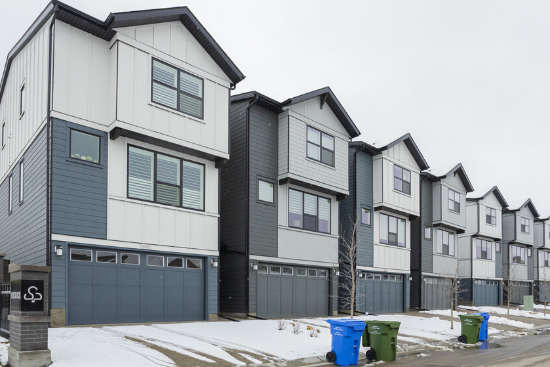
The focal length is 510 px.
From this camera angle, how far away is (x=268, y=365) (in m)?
12.7

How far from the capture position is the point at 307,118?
918 inches

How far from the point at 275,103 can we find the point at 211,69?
3.99 m

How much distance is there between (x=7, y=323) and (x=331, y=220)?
15.9 m

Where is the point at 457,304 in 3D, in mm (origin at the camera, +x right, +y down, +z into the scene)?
(12580, 8327, 35106)

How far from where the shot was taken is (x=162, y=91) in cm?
1735

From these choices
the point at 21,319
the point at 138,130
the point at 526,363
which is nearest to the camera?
the point at 21,319

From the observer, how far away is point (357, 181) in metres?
26.8

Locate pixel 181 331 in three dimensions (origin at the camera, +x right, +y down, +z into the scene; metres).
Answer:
(-2.80, 4.41, 15.16)

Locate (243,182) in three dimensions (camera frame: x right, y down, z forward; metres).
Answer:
(-1.31, -0.03, 21.23)

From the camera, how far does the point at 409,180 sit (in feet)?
99.3

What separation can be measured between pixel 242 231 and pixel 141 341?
8299 millimetres

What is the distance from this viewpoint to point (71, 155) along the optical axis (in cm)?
1519

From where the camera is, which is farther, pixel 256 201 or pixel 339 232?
pixel 339 232

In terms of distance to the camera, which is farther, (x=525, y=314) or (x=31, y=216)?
(x=525, y=314)

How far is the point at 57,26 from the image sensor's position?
50.4 ft

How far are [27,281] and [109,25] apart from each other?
9057 millimetres

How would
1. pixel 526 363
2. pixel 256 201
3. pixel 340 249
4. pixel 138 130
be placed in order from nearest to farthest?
pixel 526 363
pixel 138 130
pixel 256 201
pixel 340 249

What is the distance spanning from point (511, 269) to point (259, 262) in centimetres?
3248

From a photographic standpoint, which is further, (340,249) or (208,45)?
(340,249)

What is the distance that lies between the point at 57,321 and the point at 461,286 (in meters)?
33.4

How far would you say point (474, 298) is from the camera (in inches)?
1551

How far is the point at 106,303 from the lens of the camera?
15.5 meters
